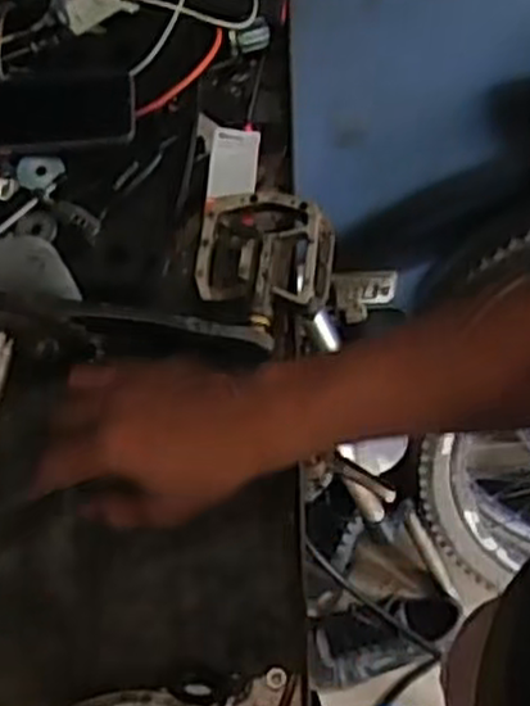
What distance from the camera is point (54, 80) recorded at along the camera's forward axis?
0.75 metres

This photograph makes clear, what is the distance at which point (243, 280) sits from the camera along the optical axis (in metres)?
0.69

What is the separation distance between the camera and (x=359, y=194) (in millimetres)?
1205

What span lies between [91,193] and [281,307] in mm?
170

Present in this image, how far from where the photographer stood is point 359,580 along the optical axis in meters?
1.45

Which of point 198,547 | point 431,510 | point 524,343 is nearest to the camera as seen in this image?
point 524,343

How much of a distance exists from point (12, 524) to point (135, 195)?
25.6 centimetres

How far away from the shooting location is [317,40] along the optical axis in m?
0.99

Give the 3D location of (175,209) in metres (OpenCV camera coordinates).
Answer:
(-0.074, -0.119, 0.742)

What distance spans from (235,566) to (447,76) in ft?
2.20

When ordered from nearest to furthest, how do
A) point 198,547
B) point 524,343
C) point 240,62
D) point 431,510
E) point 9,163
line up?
point 524,343
point 198,547
point 9,163
point 240,62
point 431,510

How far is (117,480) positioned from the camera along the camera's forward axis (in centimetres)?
53.7

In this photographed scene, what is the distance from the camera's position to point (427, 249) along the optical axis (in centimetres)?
127.8

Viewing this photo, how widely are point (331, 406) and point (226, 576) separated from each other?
0.16 m

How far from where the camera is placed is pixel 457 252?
1281mm

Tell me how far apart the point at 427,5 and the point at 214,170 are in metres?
0.36

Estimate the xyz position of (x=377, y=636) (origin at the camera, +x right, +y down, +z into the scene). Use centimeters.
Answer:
(16.2, 40.0, 135.4)

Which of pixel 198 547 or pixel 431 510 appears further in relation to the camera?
pixel 431 510

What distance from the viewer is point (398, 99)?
107.2cm

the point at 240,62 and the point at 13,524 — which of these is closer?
the point at 13,524

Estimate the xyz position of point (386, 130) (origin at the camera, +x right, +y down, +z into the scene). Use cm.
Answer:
(15.3, -28.0, 111.5)

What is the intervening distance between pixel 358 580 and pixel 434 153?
2.228 ft
